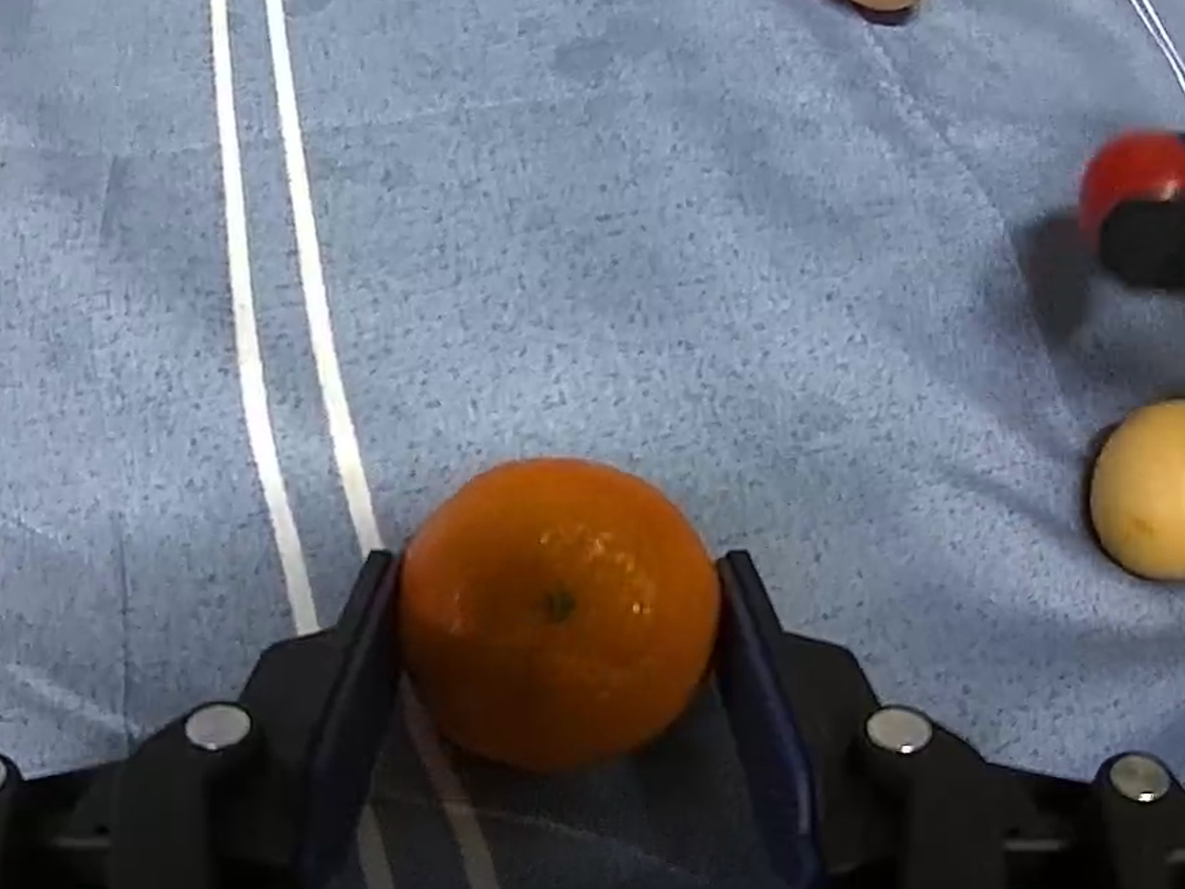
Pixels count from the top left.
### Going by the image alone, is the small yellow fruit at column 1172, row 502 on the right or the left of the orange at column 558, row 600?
right

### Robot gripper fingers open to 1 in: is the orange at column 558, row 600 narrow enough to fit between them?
no

